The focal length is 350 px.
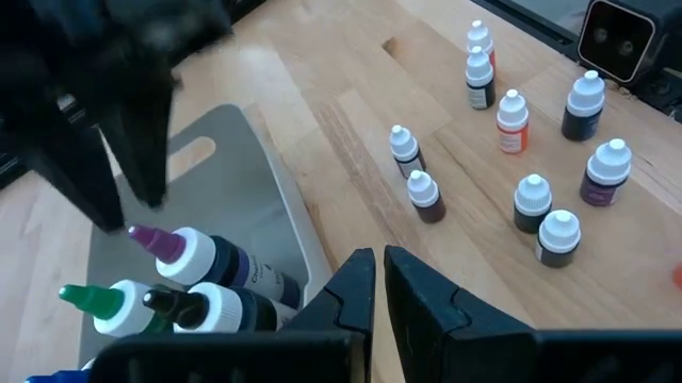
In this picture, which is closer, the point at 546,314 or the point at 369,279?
the point at 369,279

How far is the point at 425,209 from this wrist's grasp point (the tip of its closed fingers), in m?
0.114

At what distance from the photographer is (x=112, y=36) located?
0.511ft

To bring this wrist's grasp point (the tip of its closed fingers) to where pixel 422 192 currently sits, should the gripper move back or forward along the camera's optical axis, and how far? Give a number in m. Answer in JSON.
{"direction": "forward", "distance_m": 0.094}

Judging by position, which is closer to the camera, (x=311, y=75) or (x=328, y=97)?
(x=328, y=97)

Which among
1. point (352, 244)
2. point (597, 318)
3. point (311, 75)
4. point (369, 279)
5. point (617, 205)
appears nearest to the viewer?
point (369, 279)

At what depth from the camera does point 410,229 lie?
0.780ft

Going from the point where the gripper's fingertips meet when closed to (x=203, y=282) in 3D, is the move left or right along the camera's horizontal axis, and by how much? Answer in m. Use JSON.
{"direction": "left", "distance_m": 0.082}

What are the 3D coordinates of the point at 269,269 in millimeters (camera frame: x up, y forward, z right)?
(-47, 220, -48)

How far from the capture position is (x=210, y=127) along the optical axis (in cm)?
27.4

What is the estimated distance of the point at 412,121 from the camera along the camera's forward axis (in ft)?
0.932

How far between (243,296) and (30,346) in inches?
13.04

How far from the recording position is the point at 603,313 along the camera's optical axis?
0.172 meters

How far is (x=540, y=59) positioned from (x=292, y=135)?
0.220m

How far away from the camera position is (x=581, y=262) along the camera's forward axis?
187 mm

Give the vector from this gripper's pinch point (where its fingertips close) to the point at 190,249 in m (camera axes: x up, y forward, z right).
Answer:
(-0.008, 0.062, -0.087)

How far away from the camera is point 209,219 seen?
313mm

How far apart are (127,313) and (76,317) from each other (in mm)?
233

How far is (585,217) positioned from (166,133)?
0.819ft

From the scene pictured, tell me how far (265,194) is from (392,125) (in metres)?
0.126

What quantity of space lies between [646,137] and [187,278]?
0.272 m

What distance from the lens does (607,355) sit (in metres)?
0.036

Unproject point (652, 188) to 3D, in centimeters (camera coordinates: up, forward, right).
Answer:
(0.4, 19.1, 17.2)

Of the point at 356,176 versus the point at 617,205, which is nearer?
the point at 617,205

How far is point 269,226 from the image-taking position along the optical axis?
0.943 feet

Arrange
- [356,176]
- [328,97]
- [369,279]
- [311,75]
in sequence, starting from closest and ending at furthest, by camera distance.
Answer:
[369,279] → [356,176] → [328,97] → [311,75]

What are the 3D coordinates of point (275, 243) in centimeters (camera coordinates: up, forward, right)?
(-3.8, 27.5, -5.5)
